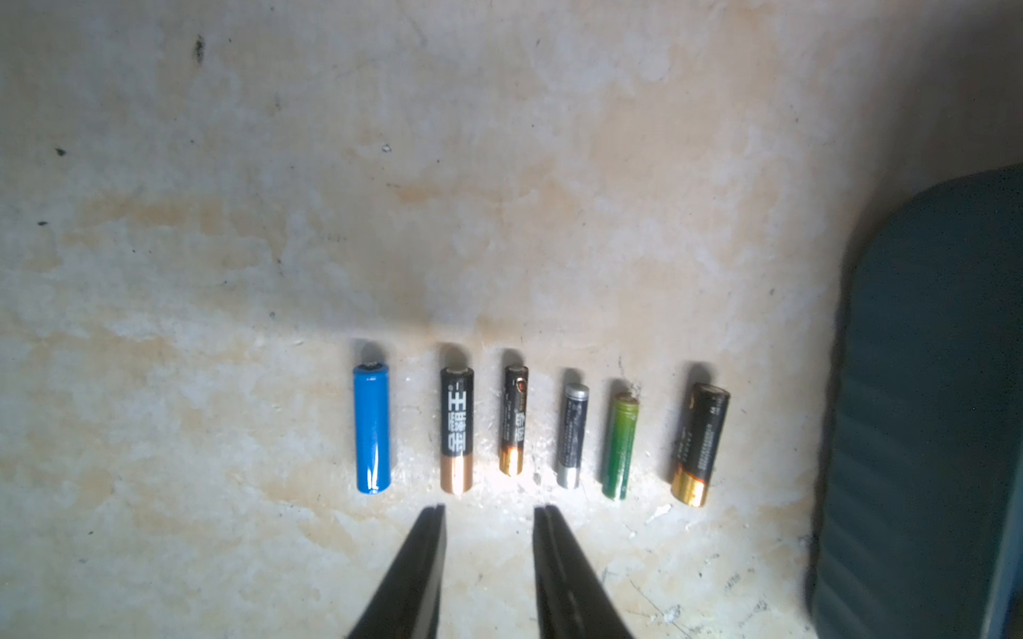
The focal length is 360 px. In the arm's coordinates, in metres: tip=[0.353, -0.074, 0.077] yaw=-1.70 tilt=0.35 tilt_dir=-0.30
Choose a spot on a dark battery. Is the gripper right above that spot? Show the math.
Dark battery: pixel (517, 374)
Spot straight below the gripper: (491, 424)
Offset right in the picture ≈ 0.010 m
Offset up in the picture ≈ 0.023 m
Picture right, in the arm's axes = (cos(yaw), sin(yaw)) = (cos(-1.70), sin(-1.70)) = (-0.129, -0.992)
Picture up, in the arm's axes = (-sin(yaw), cos(yaw)) = (0.992, -0.129)
Move = offset right × picture right + offset up × picture up = 0.010 × (-0.129, -0.992) + 0.023 × (0.992, -0.129) = (0.022, -0.013) m
New position = tip + move = (0.353, -0.074) + (0.022, -0.013) = (0.375, -0.087) m
Distance to move = √(0.022² + (-0.013)²) = 0.026 m
Lined up (within 0.02 m)? 0.026 ≥ 0.02, so no
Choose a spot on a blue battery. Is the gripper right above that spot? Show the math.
Blue battery: pixel (371, 374)
Spot straight below the gripper: (491, 424)
Offset right in the picture ≈ -0.047 m
Offset up in the picture ≈ 0.026 m
Picture right, in the arm's axes = (cos(yaw), sin(yaw)) = (cos(-1.70), sin(-1.70)) = (-0.129, -0.992)
Picture up, in the arm's axes = (-sin(yaw), cos(yaw)) = (0.992, -0.129)
Move = offset right × picture right + offset up × picture up = -0.047 × (-0.129, -0.992) + 0.026 × (0.992, -0.129) = (0.032, 0.043) m
New position = tip + move = (0.353, -0.074) + (0.032, 0.043) = (0.385, -0.031) m
Distance to move = √(0.032² + 0.043²) = 0.054 m
Lined up (within 0.02 m)? 0.054 ≥ 0.02, so no
